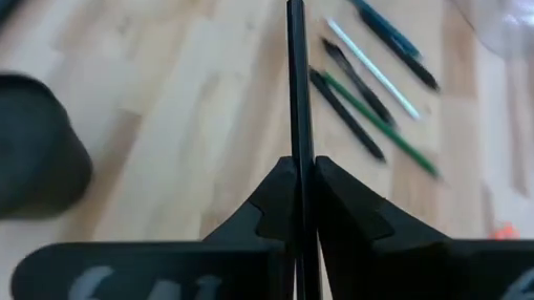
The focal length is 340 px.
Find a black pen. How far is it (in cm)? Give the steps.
Location: (335, 52)
Opposite edges: (324, 39), (394, 125)
Size in pixels = sqrt((394 - 324)^2 + (125 - 39)^2) = 111 px
Real size ≈ 13.4 cm
Depth = focal length * real size / size in pixels = 340 * 13.4 / 111 = 41.0 cm
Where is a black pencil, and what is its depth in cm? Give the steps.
Location: (392, 44)
Opposite edges: (359, 9), (438, 89)
Size in pixels = sqrt((438 - 359)^2 + (89 - 9)^2) = 112 px
Real size ≈ 14.2 cm
Depth = focal length * real size / size in pixels = 340 * 14.2 / 112 = 43.1 cm
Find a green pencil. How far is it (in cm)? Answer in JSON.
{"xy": [356, 102], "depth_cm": 37.7}
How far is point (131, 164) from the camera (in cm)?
34.4
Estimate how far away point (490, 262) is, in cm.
3.5
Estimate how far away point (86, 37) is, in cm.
41.8
